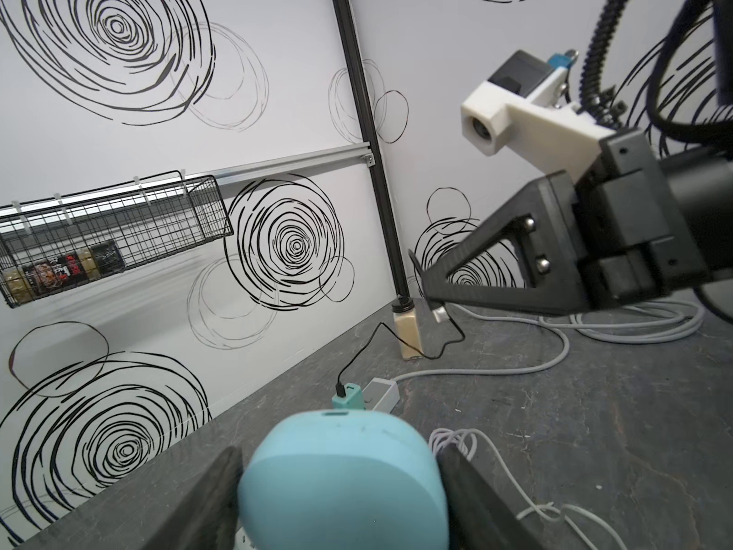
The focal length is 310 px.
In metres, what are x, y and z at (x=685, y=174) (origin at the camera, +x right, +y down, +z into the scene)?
(0.140, -0.041, 0.151)

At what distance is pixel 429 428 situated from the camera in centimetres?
43.1

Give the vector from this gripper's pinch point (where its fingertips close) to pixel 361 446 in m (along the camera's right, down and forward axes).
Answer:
(0.008, -0.013, -0.020)

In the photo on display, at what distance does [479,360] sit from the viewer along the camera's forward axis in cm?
54.6

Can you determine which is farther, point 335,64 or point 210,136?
point 335,64

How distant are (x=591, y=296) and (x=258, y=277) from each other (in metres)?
0.639

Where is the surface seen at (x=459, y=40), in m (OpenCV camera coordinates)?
(0.188, -0.454, 0.662)

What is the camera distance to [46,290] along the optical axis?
1.029 feet

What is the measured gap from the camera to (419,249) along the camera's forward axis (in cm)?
90.0

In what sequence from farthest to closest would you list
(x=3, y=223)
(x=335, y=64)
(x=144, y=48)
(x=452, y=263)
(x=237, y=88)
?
(x=335, y=64), (x=237, y=88), (x=144, y=48), (x=3, y=223), (x=452, y=263)

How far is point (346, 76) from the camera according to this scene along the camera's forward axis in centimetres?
84.8

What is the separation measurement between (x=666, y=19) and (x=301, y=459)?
0.698 meters

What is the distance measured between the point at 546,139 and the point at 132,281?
0.632 meters

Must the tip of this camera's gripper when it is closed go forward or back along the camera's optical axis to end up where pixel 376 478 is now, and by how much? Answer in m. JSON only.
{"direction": "back", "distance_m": 0.022}

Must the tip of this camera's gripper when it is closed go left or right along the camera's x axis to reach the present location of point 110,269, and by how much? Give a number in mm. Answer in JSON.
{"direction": "left", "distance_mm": 311}

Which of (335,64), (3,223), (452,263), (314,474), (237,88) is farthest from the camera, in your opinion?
(335,64)

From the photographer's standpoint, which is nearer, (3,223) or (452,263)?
(452,263)

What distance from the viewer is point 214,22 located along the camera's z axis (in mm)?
602

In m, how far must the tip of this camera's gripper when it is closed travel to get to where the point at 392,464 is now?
0.028

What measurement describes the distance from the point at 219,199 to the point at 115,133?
19.5 cm

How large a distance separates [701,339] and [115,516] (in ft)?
2.803

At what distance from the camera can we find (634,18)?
1.623 feet

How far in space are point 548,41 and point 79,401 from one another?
0.984 m

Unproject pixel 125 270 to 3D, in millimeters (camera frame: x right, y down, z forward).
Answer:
(-331, -6, 390)

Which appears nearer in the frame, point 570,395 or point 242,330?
point 570,395

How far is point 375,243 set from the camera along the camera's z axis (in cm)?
92.0

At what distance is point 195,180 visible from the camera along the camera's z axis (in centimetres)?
52.2
